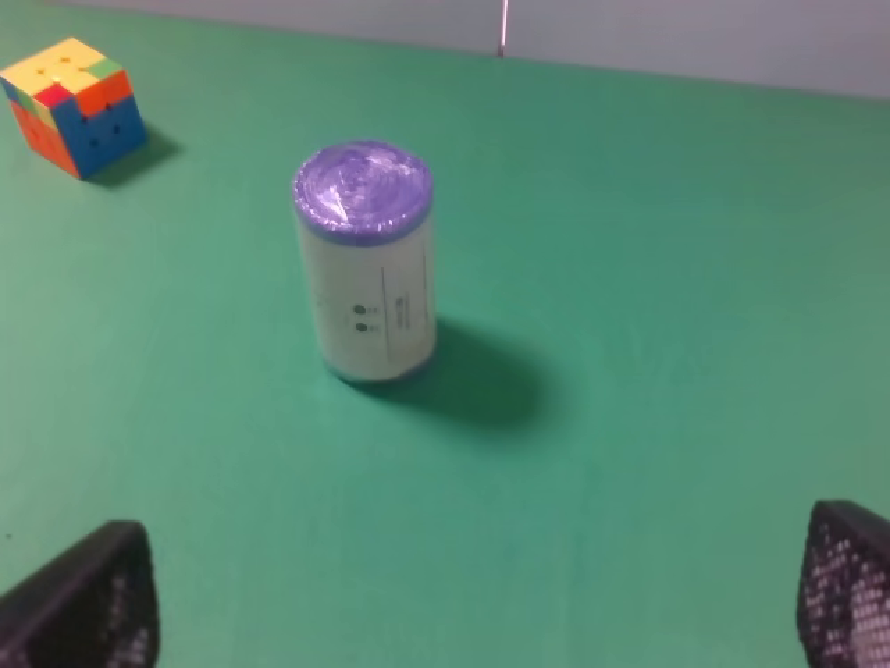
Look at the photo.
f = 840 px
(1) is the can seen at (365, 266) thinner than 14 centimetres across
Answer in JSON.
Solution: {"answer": true}
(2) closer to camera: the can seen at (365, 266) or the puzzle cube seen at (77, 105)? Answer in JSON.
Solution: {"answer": "can"}
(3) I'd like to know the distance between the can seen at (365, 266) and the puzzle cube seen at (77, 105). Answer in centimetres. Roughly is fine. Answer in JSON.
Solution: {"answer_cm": 27}
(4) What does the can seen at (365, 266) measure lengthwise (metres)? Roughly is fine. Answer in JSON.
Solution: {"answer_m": 0.12}
